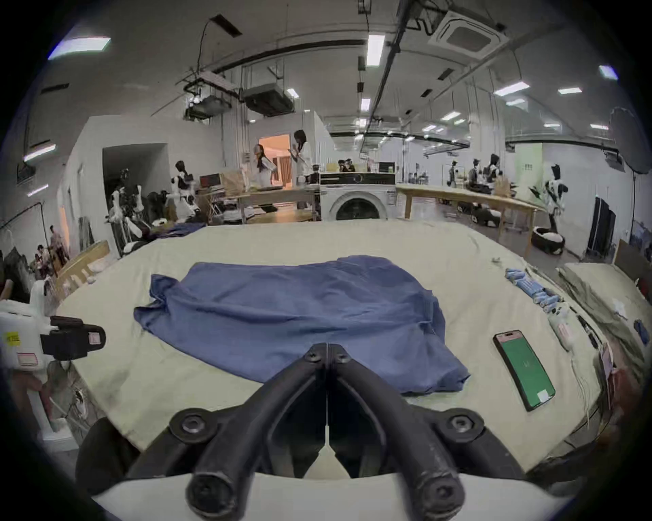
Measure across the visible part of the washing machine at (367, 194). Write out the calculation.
True size ≈ 57.7 cm
Edge pixels: (320, 196), (396, 194)
Size in the image = √((396 - 320)² + (196 - 194)²) = 76 px
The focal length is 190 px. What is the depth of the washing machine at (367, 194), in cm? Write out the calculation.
Distance = focal length × true size / size in the image = 190 × 57.7 / 76 = 144.2 cm
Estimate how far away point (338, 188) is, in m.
1.377
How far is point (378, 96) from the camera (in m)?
4.746
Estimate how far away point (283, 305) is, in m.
0.360
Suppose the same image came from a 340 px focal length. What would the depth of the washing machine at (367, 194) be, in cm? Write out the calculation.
Distance = focal length × true size / size in the image = 340 × 57.7 / 76 = 258.1 cm
